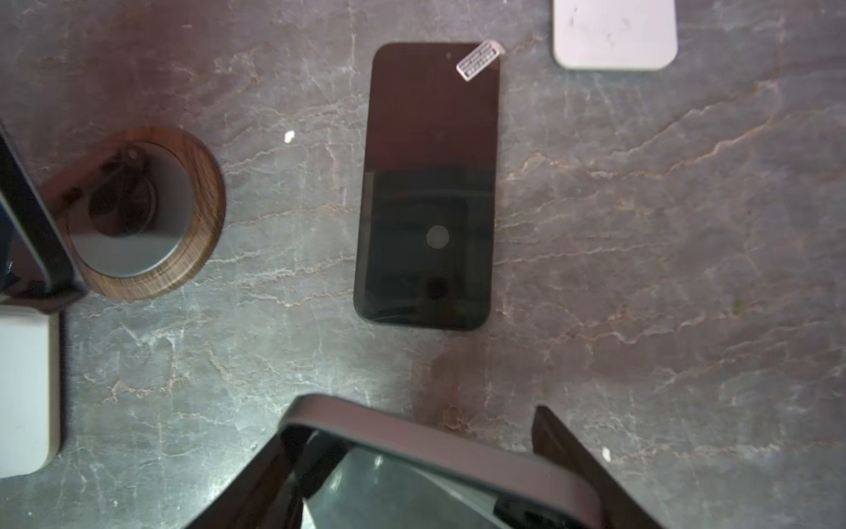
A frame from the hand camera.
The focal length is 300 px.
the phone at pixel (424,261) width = 71mm
